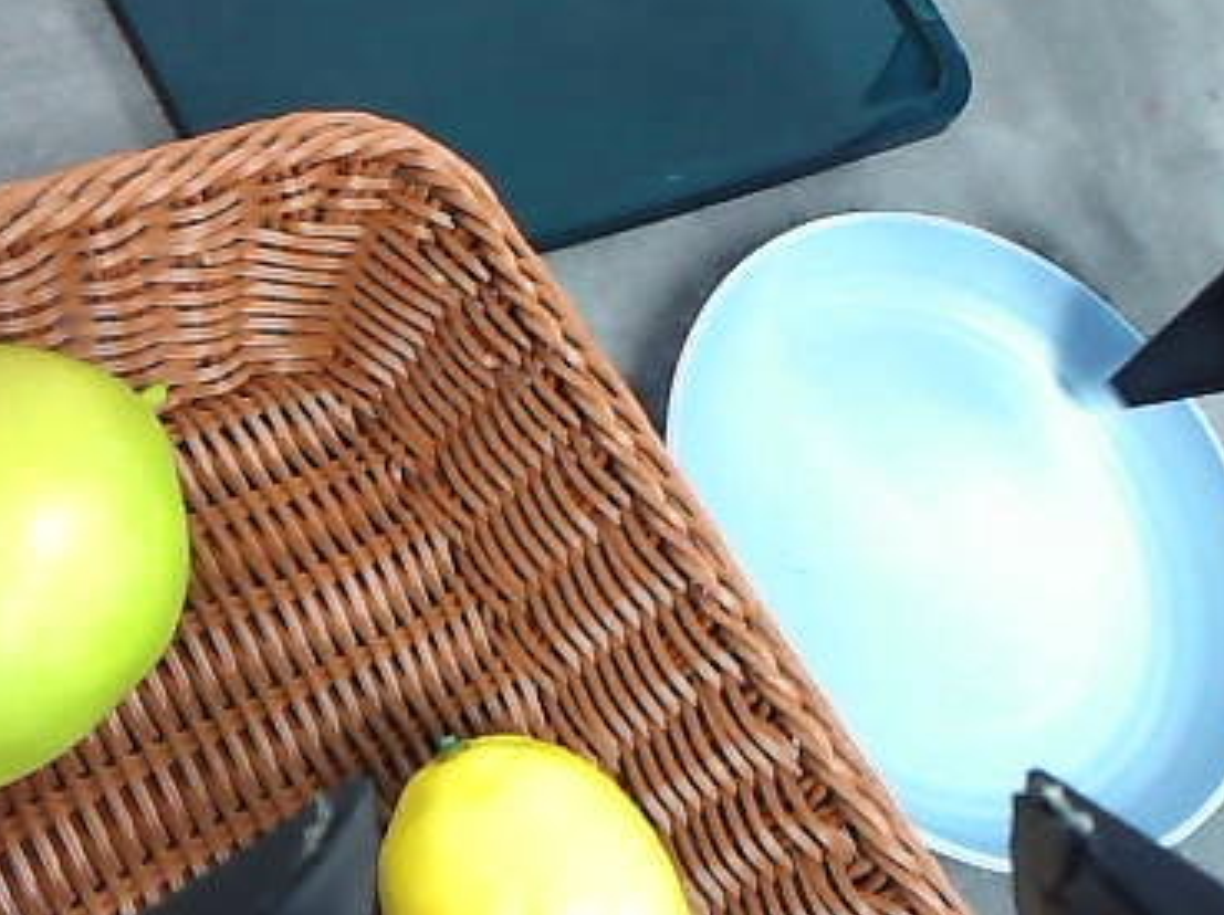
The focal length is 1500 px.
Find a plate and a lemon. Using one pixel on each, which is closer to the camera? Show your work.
Plate: pixel (1010, 568), depth: about 45.3 cm
Lemon: pixel (529, 886), depth: about 28.4 cm
Comparison: 28.4 < 45.3
Closer to the camera: lemon
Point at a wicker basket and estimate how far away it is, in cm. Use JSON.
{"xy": [456, 538], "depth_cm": 36.3}
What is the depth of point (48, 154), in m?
0.375
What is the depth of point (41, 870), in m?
0.298
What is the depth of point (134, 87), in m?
0.392
